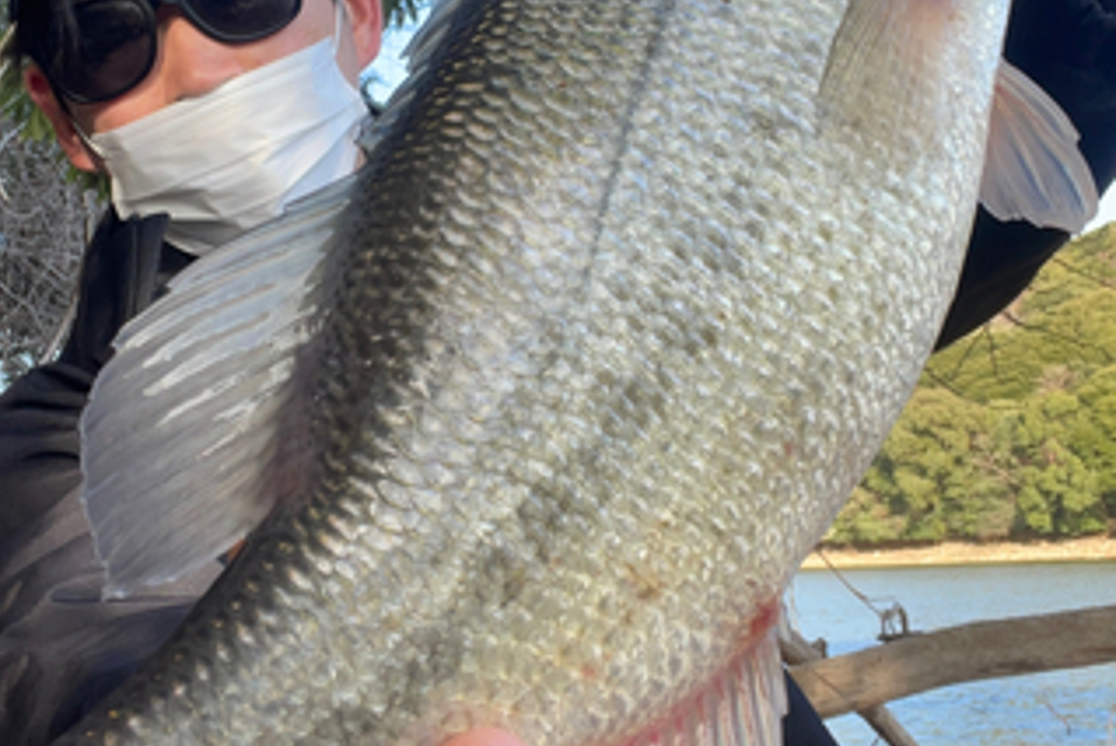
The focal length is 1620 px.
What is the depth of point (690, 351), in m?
0.476
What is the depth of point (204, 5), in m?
0.739
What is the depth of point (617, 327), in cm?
47.8
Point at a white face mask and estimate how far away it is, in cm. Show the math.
Pixel: (236, 148)
Endpoints: (113, 197), (362, 99)
Size in pixels = √((362 - 113)² + (197 - 99)²) = 268 px
True size ≈ 12.2 cm
Depth = focal length × true size / size in pixels = 1620 × 12.2 / 268 = 73.7 cm
